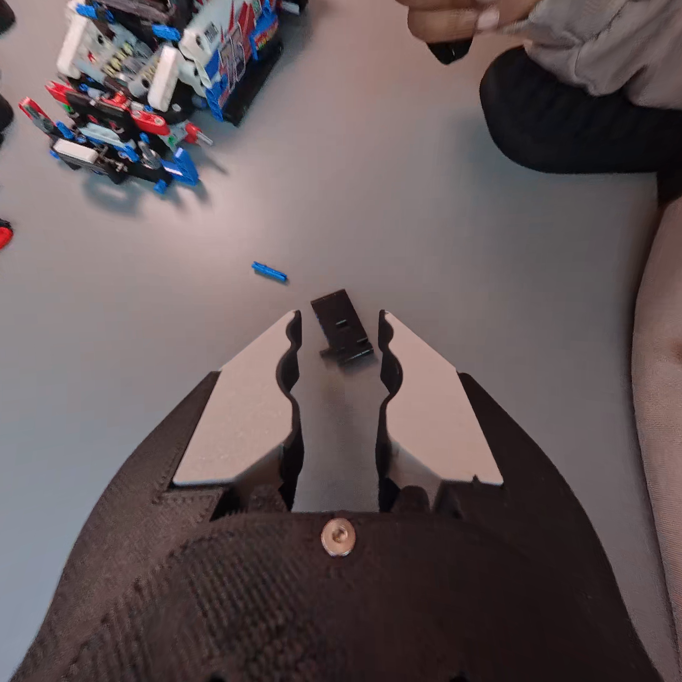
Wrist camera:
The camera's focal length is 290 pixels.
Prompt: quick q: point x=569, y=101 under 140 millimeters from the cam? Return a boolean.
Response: False

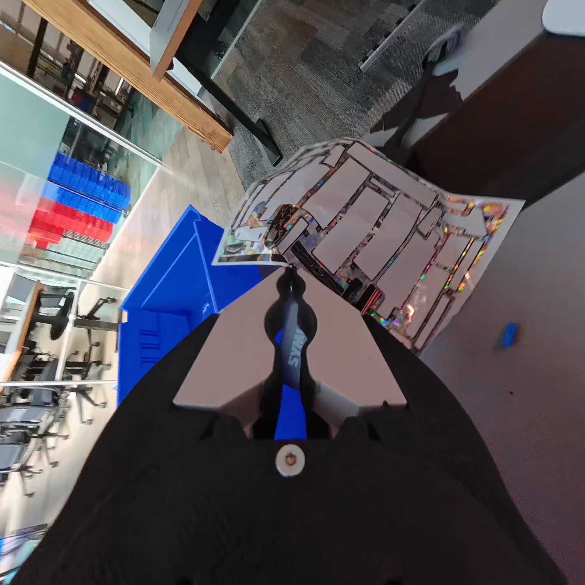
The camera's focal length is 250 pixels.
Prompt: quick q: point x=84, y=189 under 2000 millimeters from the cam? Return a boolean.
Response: False

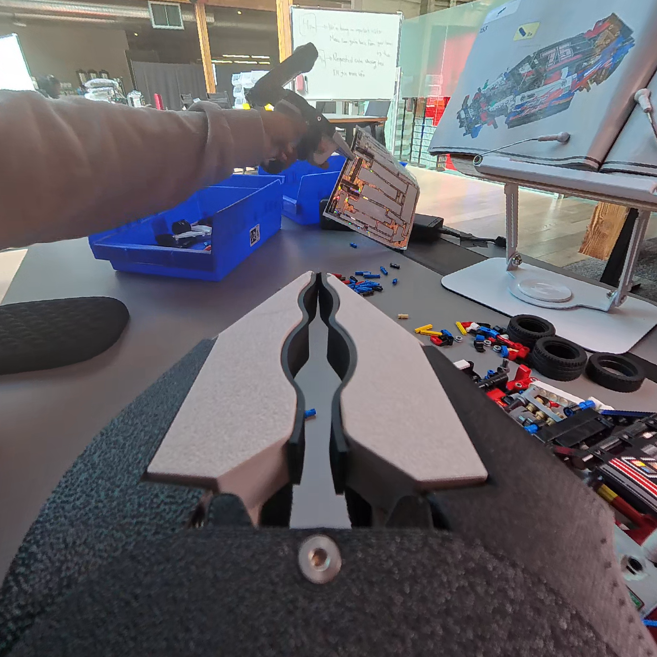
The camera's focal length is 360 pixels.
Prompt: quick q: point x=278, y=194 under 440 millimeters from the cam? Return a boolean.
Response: False

